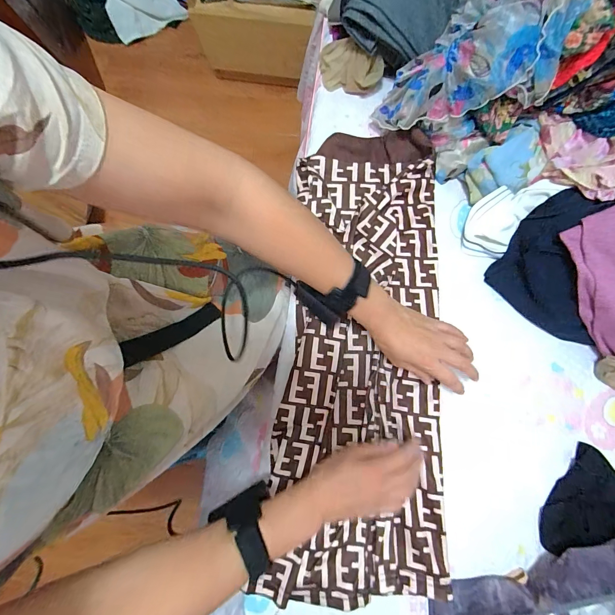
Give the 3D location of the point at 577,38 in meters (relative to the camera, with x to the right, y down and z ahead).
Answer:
(0.345, -0.343, 0.372)

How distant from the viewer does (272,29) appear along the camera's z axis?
962 millimetres

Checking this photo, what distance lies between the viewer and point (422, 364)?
1.299ft

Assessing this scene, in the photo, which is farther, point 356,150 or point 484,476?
point 356,150

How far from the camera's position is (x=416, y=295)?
0.485m

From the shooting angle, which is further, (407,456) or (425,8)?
(425,8)

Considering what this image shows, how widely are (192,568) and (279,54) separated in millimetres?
1289

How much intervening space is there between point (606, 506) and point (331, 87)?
762 millimetres

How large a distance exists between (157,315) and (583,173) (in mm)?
597

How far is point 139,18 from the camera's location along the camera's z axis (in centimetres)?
126.5

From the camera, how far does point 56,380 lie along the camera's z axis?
0.261 m

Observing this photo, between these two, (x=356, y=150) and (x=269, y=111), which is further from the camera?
(x=269, y=111)

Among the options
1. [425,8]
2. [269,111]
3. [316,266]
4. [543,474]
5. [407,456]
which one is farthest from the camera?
[269,111]

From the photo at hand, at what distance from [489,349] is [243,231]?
15.52 inches

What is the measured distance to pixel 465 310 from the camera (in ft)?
1.595

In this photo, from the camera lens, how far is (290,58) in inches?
40.78

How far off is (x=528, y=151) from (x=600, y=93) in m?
0.107

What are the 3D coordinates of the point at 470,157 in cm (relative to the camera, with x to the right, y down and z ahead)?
(25.7, -23.5, 48.2)

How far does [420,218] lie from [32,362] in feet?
1.581

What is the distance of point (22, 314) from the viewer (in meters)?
0.231

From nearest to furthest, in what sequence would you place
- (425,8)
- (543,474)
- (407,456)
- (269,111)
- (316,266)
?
(316,266) → (407,456) → (543,474) → (425,8) → (269,111)

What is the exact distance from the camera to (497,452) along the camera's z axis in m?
0.460

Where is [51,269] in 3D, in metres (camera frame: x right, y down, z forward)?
(-0.191, -0.030, 0.261)
